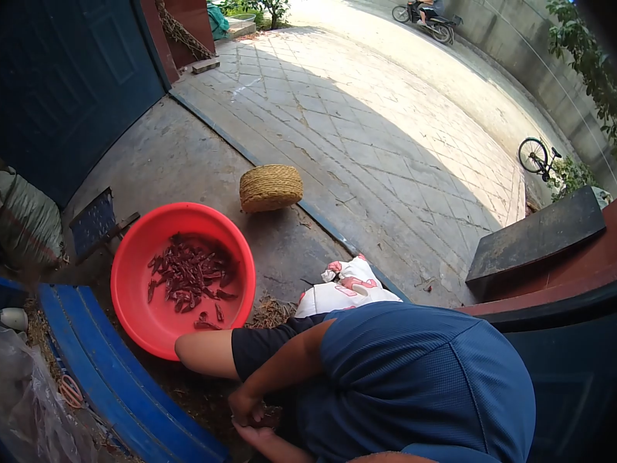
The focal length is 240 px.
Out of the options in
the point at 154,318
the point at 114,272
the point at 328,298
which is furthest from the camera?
the point at 154,318

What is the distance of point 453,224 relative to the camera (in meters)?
1.358

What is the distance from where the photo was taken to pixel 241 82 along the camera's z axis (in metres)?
1.609

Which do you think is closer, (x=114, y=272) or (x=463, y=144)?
(x=114, y=272)

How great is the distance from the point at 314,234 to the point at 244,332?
701mm

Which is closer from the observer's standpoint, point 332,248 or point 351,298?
point 351,298

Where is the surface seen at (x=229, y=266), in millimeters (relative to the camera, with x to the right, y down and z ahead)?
(-354, 157, 1016)

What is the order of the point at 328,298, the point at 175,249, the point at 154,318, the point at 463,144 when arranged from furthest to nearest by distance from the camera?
the point at 463,144, the point at 175,249, the point at 154,318, the point at 328,298

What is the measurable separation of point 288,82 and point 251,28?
2.065 meters

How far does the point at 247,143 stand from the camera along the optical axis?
4.222ft

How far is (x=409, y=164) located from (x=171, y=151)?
161.0 cm

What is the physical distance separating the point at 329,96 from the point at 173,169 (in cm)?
133.2

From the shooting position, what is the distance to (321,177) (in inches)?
49.71

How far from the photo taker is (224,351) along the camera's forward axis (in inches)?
18.29

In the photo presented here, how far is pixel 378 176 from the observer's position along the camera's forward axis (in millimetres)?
1355

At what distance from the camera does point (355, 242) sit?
1.139 meters

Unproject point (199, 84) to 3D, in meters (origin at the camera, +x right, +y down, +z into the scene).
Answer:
(-0.902, -1.251, 1.566)

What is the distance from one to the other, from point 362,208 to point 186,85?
1790mm

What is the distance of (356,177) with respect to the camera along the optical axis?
1307 mm

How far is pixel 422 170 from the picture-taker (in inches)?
60.35

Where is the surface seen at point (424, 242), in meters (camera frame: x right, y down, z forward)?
(0.654, 0.063, 1.218)

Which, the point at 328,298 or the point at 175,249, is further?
the point at 175,249

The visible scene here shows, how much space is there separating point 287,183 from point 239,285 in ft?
1.594
